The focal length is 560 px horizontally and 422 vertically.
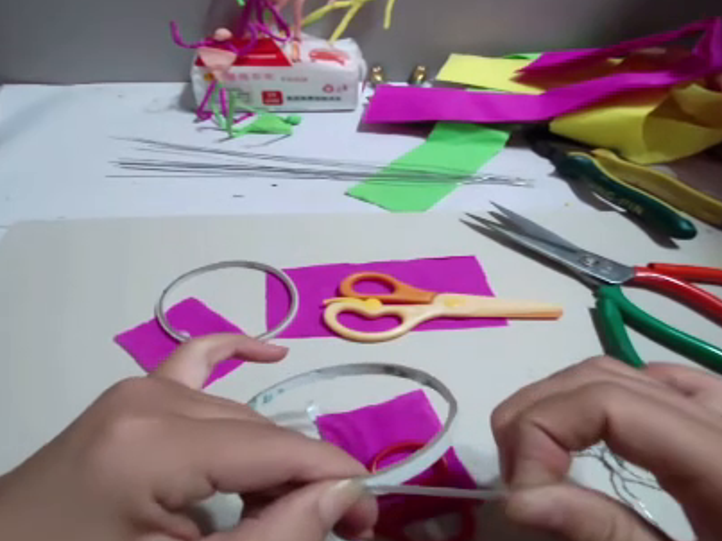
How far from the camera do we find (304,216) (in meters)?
0.41

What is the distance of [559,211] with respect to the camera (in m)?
0.42

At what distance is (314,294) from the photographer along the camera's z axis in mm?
340

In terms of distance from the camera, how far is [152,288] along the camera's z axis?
0.34 m

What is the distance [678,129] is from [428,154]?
0.20 meters

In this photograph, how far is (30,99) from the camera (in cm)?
56.2

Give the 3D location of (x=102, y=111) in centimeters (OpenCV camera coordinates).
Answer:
(-26.5, -21.7, 53.7)

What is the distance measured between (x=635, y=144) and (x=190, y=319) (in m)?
0.39

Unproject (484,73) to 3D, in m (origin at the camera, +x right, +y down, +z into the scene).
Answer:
(0.120, -0.258, 0.535)

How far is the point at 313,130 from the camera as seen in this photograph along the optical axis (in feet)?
1.68

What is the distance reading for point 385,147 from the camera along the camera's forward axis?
0.49 meters

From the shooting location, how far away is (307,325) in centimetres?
32.3

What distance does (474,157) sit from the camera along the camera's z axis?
0.48 metres

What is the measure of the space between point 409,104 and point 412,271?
0.26m

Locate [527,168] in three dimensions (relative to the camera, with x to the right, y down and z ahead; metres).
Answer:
(0.136, -0.113, 0.464)

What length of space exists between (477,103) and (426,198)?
0.15 meters
